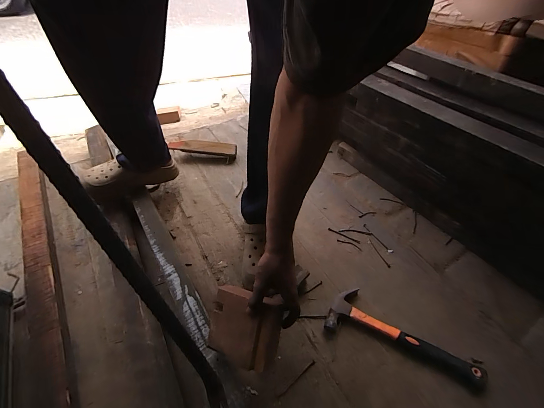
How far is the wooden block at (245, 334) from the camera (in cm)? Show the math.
Opposite edges: (251, 292), (235, 365)
Physical size parallel to the image plane ~ 12.4 cm
Apparent size = sqrt((251 - 235)**2 + (365 - 292)**2) = 75 px
Focal length ~ 270 px
Depth = focal length * physical size / apparent size = 270 * 12.4 / 75 = 44.6 cm
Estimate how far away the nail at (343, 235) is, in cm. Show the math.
Opposite edges: (327, 228), (360, 242)
Physical size parallel to the image plane ~ 10.6 cm
Apparent size = sqrt((360 - 327)**2 + (242 - 228)**2) = 36 px
Depth = focal length * physical size / apparent size = 270 * 10.6 / 36 = 79.5 cm
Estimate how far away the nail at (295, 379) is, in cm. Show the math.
Opposite edges: (315, 360), (278, 397)
Physical size parallel to the image plane ~ 10.8 cm
Apparent size = sqrt((315 - 278)**2 + (397 - 360)**2) = 52 px
Depth = focal length * physical size / apparent size = 270 * 10.8 / 52 = 56.1 cm
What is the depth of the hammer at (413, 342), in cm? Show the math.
Opposite edges: (327, 312), (487, 373)
Physical size parallel to the image plane ~ 39.1 cm
Apparent size = sqrt((487 - 327)**2 + (373 - 312)**2) = 171 px
Depth = focal length * physical size / apparent size = 270 * 39.1 / 171 = 61.7 cm
